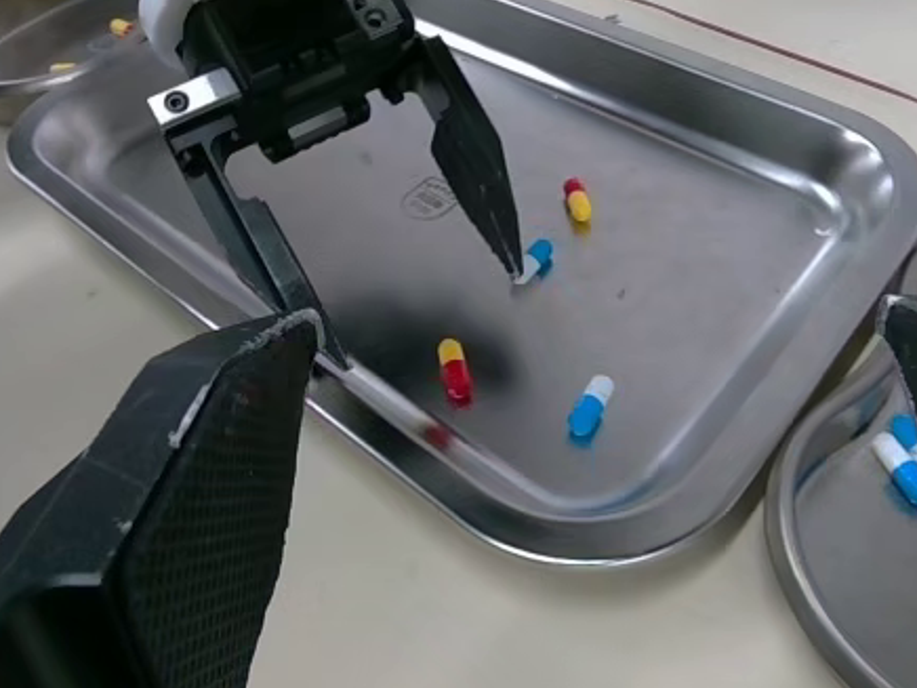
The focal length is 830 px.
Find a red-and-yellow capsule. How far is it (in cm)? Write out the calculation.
Location: (455, 375)
Endpoints: (445, 339), (463, 404)
Size in the image = √((463 − 445)² + (404 − 339)²) = 67 px
Actual size ≈ 2.1 cm
Distance = focal length × actual size ÷ size in the image = 830 × 2.1 ÷ 67 = 26.0 cm
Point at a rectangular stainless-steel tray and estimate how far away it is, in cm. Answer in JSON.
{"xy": [760, 211], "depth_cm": 30.1}
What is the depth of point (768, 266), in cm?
28.1
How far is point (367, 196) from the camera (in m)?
0.316
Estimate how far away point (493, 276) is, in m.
0.282
